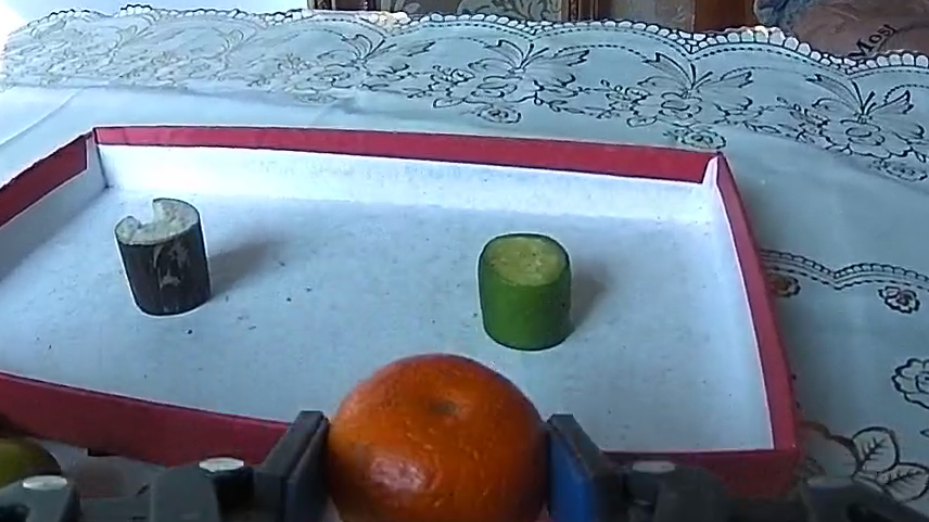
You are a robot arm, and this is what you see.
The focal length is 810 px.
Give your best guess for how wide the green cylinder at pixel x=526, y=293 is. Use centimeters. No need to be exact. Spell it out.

Three centimetres

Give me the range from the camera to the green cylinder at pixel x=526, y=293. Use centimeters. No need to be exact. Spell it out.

Twenty-six centimetres

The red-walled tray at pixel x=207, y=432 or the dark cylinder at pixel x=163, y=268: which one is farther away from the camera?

The dark cylinder

